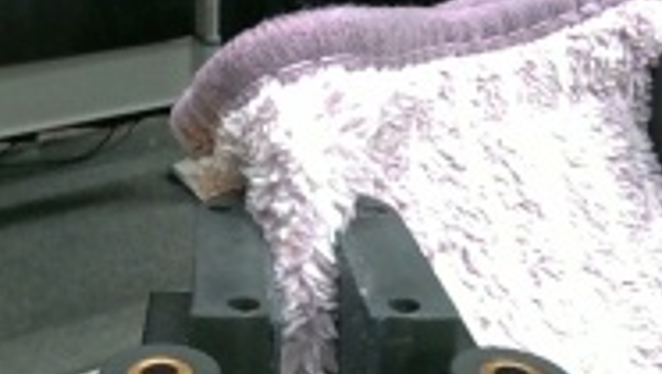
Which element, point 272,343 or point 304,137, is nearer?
point 272,343

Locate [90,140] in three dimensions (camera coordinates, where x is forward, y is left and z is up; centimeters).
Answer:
(203.5, 65.4, 12.6)

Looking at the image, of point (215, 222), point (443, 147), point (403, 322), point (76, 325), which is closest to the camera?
point (403, 322)

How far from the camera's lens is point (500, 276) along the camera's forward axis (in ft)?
0.390

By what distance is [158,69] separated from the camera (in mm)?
1738

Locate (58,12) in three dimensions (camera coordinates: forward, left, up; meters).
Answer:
(1.822, 0.665, 0.427)

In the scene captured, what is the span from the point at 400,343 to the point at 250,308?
16 mm

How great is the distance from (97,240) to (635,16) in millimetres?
1612

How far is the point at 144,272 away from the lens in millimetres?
1556

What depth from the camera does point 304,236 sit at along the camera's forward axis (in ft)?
0.313

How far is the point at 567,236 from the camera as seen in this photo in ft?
0.421

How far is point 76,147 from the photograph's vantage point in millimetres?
2001

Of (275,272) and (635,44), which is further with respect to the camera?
(635,44)

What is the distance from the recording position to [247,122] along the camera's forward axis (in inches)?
4.21

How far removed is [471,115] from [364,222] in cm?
3.7

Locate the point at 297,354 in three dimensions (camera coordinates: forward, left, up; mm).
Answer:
(91, 4, -20)

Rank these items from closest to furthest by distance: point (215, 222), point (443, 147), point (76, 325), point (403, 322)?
point (403, 322) < point (215, 222) < point (443, 147) < point (76, 325)

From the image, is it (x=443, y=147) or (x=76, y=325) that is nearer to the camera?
(x=443, y=147)

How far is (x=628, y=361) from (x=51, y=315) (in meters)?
1.418

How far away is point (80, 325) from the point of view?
54.66 inches

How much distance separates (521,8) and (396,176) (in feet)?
0.143

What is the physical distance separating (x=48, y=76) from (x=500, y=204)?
5.185 ft

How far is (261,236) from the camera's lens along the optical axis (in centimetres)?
9.6
